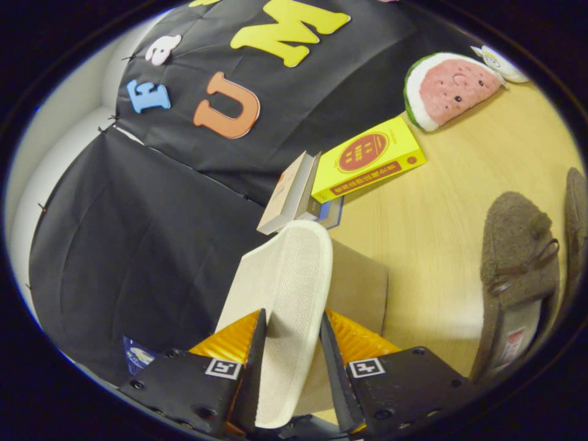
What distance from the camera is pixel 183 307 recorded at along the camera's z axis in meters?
0.809

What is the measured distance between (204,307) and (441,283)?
1.037 meters

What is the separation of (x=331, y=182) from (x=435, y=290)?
0.322 m

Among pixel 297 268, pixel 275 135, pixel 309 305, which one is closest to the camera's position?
pixel 309 305

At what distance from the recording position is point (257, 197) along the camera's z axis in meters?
1.099

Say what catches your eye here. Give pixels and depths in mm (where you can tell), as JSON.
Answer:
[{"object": "cream-white woven fabric slipper", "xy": [285, 288]}, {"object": "pale wooden table", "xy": [441, 245], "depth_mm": 204}, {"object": "cover", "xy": [370, 159], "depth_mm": 359}, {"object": "plush watermelon slice toy", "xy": [450, 89]}, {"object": "small dark bow", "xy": [514, 263]}]

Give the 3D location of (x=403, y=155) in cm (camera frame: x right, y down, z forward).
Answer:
(19.6, -13.5, 29.9)

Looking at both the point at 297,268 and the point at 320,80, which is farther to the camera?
the point at 320,80

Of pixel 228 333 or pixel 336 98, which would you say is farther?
pixel 336 98

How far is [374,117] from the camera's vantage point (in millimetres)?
554

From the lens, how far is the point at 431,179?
0.270m

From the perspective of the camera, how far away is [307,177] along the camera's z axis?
53.2cm

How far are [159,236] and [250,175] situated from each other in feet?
2.011

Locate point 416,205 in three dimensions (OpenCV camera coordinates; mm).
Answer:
(199, -29, 278)

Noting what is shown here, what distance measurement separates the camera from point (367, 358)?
2.59 inches

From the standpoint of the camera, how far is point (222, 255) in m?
0.982

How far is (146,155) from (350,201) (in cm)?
125.1

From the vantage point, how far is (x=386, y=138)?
1.172 feet
